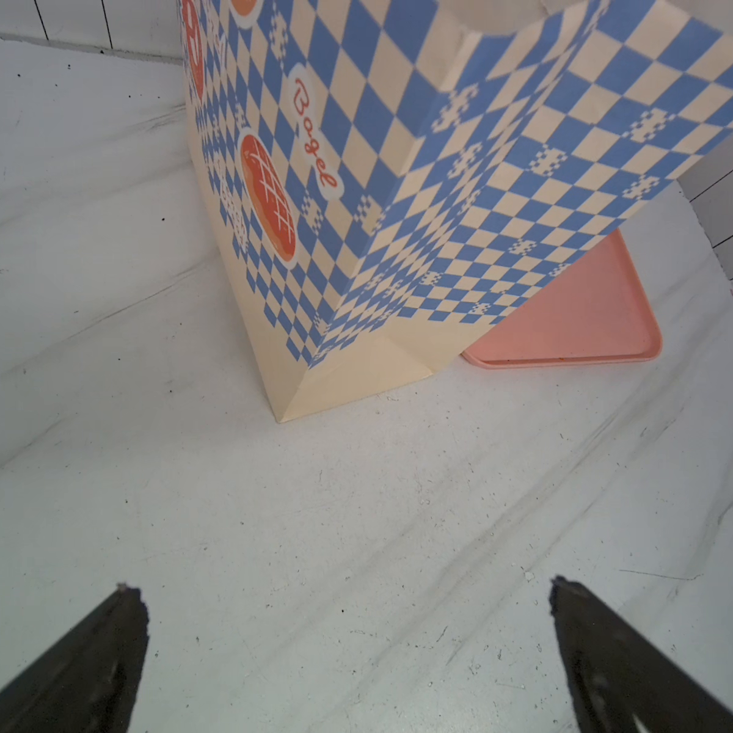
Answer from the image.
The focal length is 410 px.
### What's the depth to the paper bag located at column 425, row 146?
I'd say 0.10 metres.

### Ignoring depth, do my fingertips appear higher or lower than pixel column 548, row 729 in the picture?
The fingertips are higher in the picture.

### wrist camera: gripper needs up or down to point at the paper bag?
That's a move up.

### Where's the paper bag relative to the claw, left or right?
Going by the photo, right.

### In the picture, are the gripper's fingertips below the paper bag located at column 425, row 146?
Yes.

